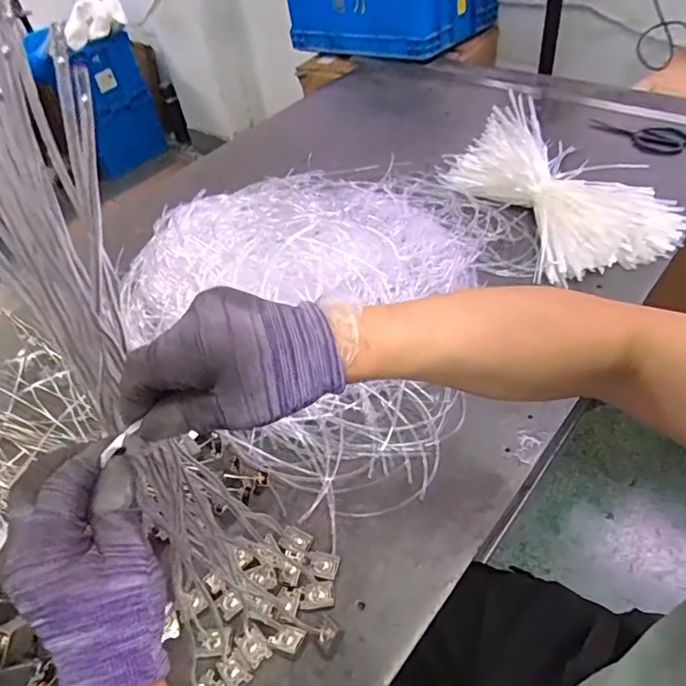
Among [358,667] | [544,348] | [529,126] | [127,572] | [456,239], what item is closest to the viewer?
[127,572]

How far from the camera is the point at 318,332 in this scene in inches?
11.80

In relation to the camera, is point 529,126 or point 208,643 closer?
point 208,643

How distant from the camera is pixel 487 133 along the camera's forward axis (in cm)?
103.6

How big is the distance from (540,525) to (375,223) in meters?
0.936

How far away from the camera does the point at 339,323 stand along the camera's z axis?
30.2cm

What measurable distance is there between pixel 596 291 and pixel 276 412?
2.388 feet

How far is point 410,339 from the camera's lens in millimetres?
319

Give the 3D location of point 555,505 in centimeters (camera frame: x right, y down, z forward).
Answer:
(56.1, 43.0, 135.2)

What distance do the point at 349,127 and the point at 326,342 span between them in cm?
119.0

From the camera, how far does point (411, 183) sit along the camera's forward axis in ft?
3.498

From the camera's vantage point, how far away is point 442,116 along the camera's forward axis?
51.27 inches

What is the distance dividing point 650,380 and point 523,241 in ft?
2.014

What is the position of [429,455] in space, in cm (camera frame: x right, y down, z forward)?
(10.8, 14.2, 64.7)

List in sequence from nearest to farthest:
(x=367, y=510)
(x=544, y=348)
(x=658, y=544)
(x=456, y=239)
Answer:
(x=544, y=348) < (x=367, y=510) < (x=456, y=239) < (x=658, y=544)

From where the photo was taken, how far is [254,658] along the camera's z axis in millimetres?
500

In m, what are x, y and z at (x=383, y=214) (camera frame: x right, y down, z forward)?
(0.070, -0.216, 0.931)

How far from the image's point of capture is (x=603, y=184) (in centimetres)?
86.8

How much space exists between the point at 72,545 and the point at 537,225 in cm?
86.9

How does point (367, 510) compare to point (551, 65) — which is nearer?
point (367, 510)

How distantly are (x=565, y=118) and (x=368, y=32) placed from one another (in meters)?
0.664

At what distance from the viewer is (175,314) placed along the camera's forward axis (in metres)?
0.786

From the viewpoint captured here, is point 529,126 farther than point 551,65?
No
